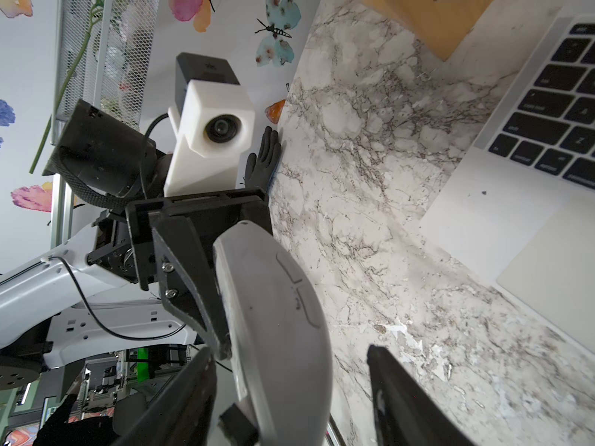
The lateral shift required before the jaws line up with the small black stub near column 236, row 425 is 0.021 m to the left.
